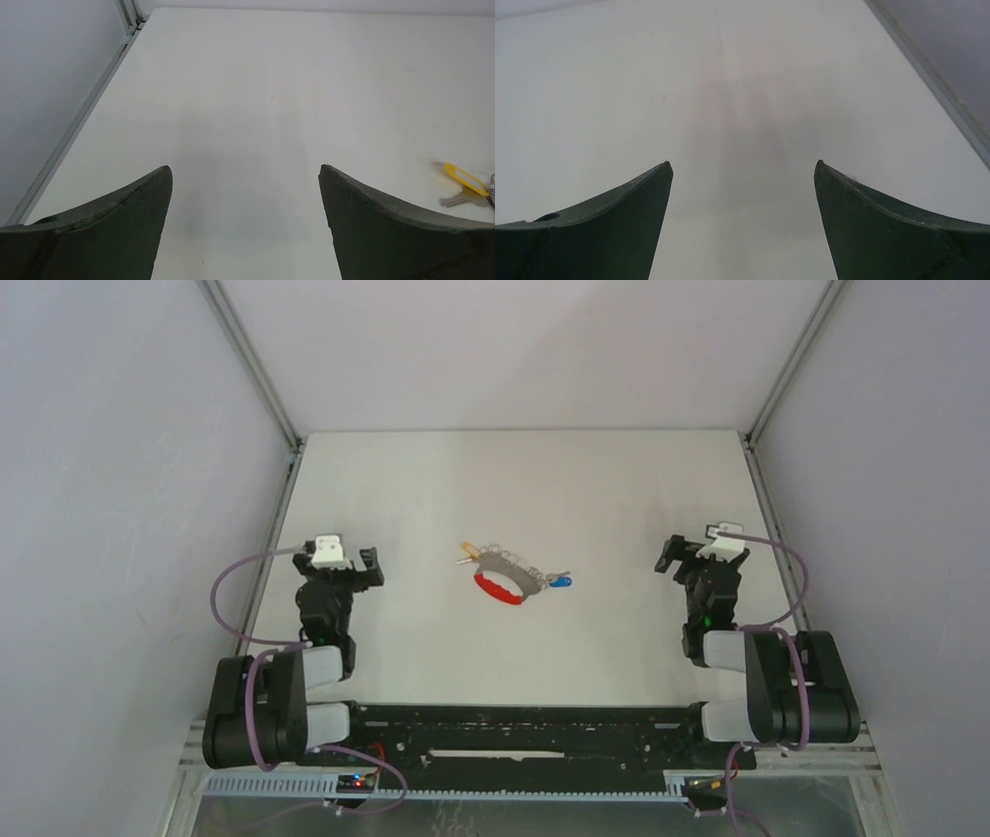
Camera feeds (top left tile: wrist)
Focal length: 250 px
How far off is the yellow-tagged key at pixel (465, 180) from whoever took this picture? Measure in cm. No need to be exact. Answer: 26
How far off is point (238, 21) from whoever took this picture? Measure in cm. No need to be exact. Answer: 47
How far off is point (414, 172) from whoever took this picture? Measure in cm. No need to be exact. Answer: 27
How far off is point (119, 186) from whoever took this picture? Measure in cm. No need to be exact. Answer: 27
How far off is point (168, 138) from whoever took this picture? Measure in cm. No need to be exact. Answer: 30
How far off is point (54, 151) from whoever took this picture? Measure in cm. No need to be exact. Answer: 34
